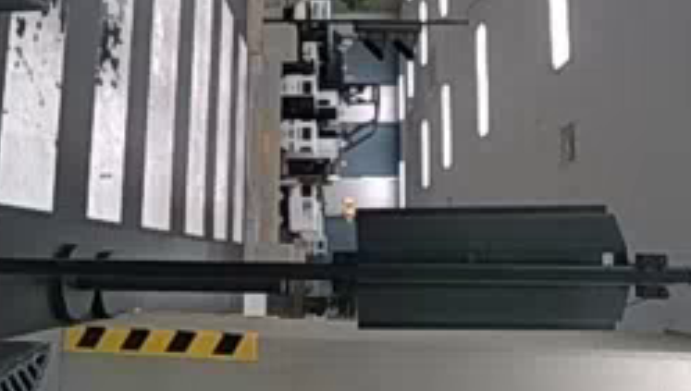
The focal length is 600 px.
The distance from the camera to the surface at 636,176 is 351.4 centimetres.
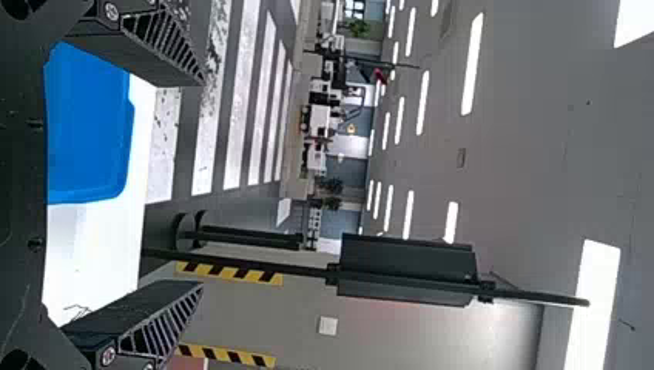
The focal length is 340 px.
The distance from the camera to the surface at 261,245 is 246.5 centimetres.
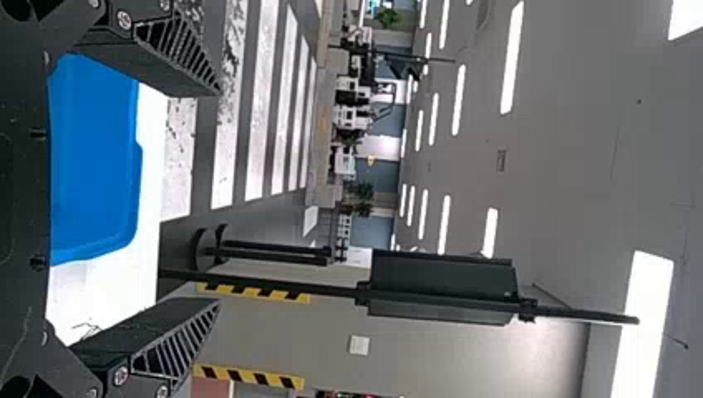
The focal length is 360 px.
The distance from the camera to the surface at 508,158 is 416.5 centimetres.
